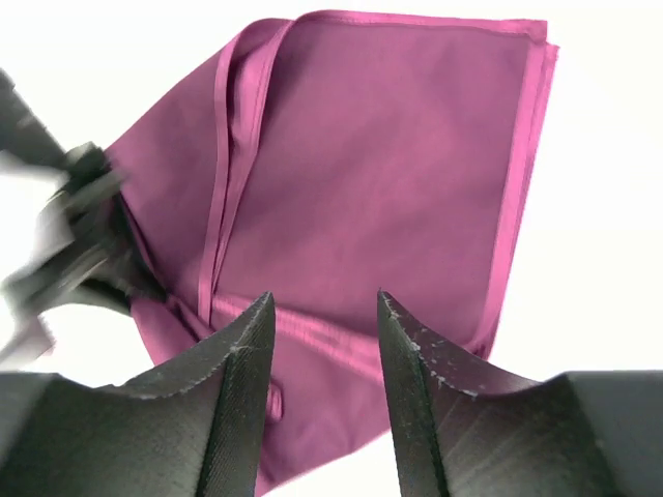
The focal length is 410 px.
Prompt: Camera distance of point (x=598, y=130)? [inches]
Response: 8.2 in

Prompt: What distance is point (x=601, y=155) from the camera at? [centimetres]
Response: 20.7 cm

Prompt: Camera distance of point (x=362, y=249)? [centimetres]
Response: 23.5 cm

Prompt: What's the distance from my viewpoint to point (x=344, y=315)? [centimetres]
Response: 23.6 cm

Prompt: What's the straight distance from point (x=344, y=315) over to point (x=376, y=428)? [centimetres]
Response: 6.6 cm

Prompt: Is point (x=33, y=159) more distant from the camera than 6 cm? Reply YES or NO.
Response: YES

